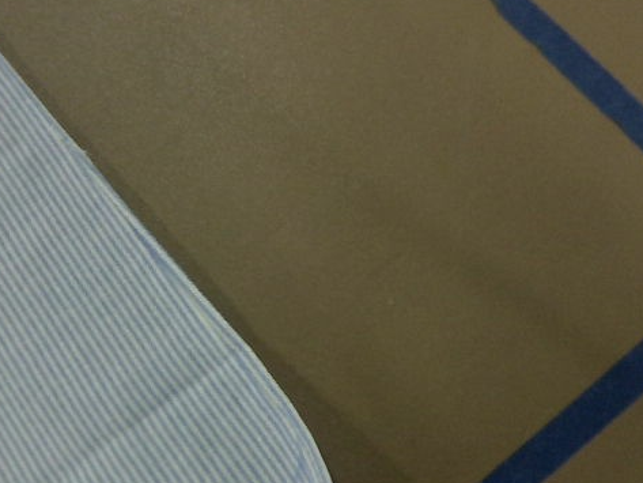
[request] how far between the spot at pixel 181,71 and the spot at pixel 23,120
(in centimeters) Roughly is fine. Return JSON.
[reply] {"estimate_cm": 5}
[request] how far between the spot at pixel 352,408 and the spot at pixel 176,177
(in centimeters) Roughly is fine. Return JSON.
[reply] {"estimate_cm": 9}
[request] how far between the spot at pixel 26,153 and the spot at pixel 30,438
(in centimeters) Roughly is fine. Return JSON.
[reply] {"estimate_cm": 9}
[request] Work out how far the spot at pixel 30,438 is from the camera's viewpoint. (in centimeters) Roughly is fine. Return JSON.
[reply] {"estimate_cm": 17}
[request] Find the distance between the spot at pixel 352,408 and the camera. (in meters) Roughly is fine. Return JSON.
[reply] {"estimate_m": 0.17}
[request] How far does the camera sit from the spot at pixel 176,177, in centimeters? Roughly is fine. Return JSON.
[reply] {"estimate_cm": 19}
